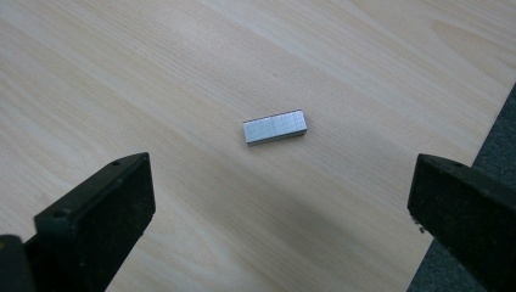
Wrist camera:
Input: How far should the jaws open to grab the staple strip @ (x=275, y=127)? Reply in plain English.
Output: To fit around the staple strip @ (x=275, y=127), the fingers should spread 0.5 inches.
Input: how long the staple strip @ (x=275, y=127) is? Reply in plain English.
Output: The estimated length of the staple strip @ (x=275, y=127) is 1.3 inches.
